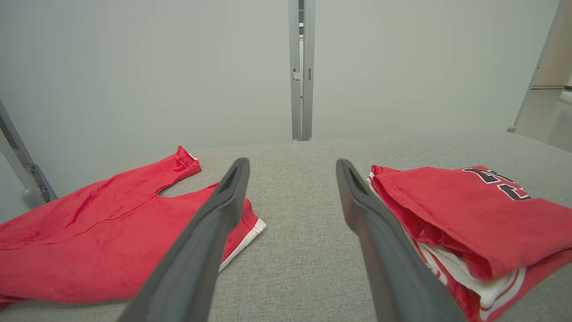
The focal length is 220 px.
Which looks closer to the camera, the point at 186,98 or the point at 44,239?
the point at 44,239

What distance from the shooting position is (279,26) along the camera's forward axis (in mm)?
690

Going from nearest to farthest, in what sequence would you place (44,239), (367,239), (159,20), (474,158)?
(367,239)
(44,239)
(474,158)
(159,20)

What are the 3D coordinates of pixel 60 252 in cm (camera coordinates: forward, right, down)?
(23.8, -26.2, 11.6)

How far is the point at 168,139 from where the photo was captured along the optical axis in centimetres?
81.8

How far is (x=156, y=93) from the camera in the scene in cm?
74.0

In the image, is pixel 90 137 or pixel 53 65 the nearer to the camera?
pixel 53 65

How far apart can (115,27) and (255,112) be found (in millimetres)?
498

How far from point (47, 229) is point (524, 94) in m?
1.517

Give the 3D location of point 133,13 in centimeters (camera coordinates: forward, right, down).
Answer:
(63.0, -45.5, -42.0)

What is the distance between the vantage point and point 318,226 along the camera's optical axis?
10.90 inches

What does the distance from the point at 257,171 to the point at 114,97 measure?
2.198 feet

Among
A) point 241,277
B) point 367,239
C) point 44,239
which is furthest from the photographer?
point 44,239

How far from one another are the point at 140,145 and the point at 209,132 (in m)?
0.269

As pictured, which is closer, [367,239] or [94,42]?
[367,239]

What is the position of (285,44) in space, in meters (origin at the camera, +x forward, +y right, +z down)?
(0.716, 0.000, -0.358)

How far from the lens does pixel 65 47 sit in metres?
0.645

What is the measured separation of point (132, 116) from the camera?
0.765 meters

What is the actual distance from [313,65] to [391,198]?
0.597 m

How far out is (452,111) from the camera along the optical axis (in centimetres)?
88.1

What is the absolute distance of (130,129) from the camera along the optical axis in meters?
0.786

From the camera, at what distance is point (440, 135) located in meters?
0.535

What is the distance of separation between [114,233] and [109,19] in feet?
2.279
